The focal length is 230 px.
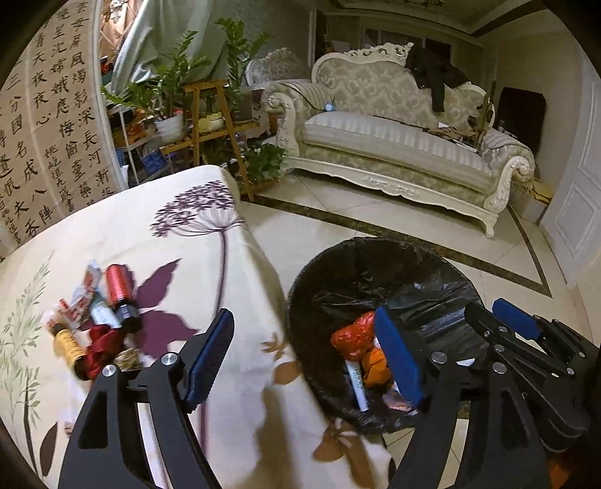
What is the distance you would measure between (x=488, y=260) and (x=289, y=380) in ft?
4.896

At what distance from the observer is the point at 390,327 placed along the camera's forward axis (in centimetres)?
9.5

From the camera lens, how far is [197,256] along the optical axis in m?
0.200

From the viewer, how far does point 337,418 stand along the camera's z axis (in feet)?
0.550

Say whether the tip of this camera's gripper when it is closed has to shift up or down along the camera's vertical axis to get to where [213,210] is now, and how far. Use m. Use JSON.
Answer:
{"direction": "up", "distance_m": 0.085}

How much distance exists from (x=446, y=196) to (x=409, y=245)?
1216 millimetres

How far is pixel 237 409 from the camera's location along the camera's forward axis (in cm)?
11.1

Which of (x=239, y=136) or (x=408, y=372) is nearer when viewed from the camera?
(x=408, y=372)

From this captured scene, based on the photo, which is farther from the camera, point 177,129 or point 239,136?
point 239,136

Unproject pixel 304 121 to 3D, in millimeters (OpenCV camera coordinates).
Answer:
(11, -846, 1321)

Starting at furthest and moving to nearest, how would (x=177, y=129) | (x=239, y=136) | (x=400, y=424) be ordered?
(x=239, y=136) → (x=177, y=129) → (x=400, y=424)

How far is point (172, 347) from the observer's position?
13.7 centimetres

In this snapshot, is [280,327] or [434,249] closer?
[280,327]

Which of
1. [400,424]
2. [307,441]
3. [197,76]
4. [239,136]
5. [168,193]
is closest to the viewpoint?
[307,441]

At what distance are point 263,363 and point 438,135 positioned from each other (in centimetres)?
162.3

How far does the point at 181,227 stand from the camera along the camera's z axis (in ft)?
0.758

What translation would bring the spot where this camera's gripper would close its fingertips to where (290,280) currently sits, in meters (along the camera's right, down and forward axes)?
(-0.053, 0.083, 0.848)

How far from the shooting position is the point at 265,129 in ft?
7.808

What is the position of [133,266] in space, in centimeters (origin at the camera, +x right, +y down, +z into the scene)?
(-17.4, 1.4, 19.0)

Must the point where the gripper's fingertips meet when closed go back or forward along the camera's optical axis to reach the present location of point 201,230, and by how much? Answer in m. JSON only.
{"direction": "forward", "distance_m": 0.097}

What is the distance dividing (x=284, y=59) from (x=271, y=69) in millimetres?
563

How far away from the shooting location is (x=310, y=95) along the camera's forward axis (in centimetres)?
131.7

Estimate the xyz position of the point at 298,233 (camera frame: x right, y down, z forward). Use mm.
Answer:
(-26, -103, 1207)

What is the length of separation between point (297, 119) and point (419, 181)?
0.865 metres

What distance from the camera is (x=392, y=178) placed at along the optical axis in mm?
1327

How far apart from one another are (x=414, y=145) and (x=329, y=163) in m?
0.566

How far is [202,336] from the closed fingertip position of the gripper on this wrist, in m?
0.061
